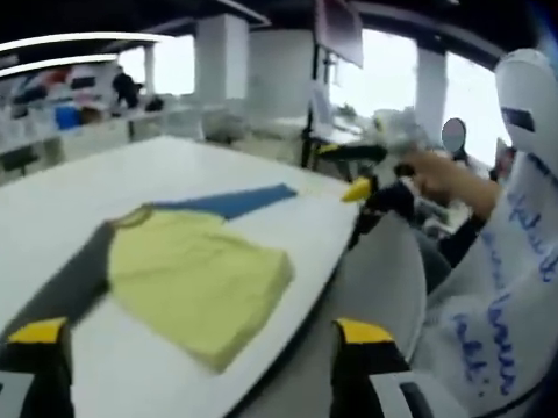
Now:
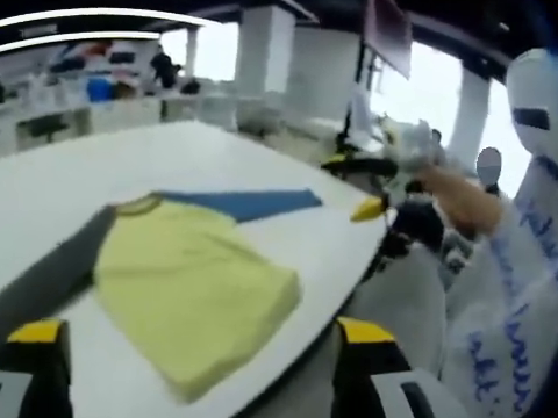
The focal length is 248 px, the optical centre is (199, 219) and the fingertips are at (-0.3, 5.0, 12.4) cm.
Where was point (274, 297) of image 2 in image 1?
[271, 276]
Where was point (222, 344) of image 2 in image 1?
[237, 318]
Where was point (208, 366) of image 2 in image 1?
[231, 336]
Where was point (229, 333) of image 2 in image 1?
[240, 308]
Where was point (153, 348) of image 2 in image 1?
[177, 332]
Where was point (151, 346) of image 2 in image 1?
[175, 331]
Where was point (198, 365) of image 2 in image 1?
[221, 338]
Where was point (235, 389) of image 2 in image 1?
[257, 353]
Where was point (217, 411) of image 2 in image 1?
[247, 374]
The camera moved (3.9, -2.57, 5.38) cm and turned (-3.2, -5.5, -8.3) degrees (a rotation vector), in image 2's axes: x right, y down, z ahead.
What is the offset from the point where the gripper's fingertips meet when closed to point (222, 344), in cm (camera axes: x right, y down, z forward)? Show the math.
Match in image 1: (237, 318)
Lens distortion: too large to triangulate
Depth ≈ 28.9 cm
Right of the camera ≈ 3.0 cm
Down from the camera ≈ 16.0 cm
Offset = (right, down, depth) - fingertips = (3.0, 16.0, 28.9) - (-0.3, 5.0, 12.4) = (3.3, 11.0, 16.5) cm
Is that point where the fingertips would close? no
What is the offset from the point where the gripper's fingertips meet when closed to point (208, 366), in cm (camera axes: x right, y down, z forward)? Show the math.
Match in image 1: (231, 336)
Lens distortion: too large to triangulate
Depth ≈ 25.6 cm
Right of the camera ≈ 1.1 cm
Down from the camera ≈ 17.3 cm
Offset = (right, down, depth) - fingertips = (1.1, 17.3, 25.6) - (-0.3, 5.0, 12.4) = (1.4, 12.3, 13.2) cm
Is that point where the fingertips would close? no
